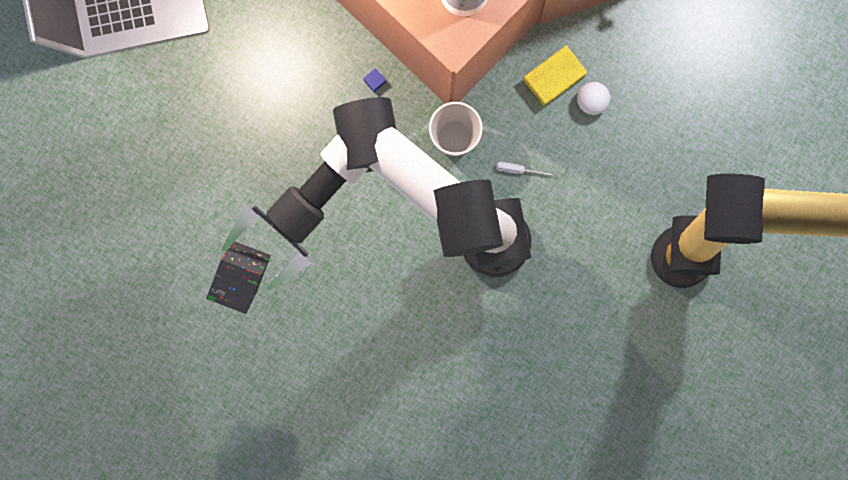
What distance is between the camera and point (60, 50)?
3.452 metres

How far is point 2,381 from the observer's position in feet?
11.441

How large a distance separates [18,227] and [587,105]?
1.001 m

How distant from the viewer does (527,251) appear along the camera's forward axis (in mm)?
3350

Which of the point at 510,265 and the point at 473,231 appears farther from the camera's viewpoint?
the point at 510,265

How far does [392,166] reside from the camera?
3106mm

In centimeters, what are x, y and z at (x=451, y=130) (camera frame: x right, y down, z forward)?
(4.8, -19.0, 353.3)

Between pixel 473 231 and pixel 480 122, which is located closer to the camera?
pixel 473 231

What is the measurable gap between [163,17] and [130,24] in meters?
0.058

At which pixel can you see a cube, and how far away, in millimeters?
(374,80), 3519 millimeters

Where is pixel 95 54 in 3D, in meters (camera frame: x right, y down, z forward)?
(-0.570, -0.322, 3.539)

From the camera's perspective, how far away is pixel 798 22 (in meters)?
3.560

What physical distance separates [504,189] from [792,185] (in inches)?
19.61

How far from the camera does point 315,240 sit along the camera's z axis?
11.534 ft

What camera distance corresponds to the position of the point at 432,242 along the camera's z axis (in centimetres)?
351.6

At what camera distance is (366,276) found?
3.509 meters

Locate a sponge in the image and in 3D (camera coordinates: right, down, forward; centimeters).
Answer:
(555, 76), at (22.6, -28.1, 351.2)

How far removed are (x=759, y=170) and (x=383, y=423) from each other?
78.2 cm
